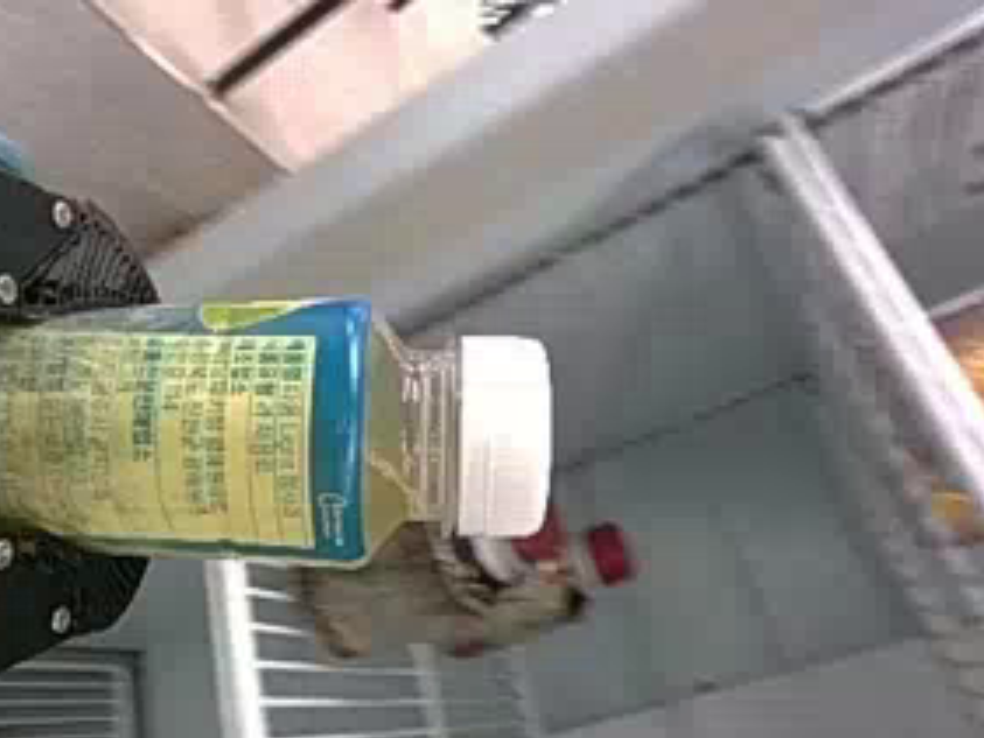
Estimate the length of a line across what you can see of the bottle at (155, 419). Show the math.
Real size ≈ 4.7 cm
Edge pixels: (155, 309), (155, 550)
Apparent size = 550 - 309 = 241 px
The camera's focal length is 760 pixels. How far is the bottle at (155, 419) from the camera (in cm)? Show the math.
Distance = focal length * real size / apparent size = 760 * 4.7 / 241 = 14.8 cm
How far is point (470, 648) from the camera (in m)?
0.48
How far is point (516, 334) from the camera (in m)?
0.42
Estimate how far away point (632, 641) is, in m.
0.58
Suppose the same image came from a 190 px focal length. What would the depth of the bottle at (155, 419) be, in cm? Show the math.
Distance = focal length * real size / apparent size = 190 * 4.7 / 241 = 3.7 cm
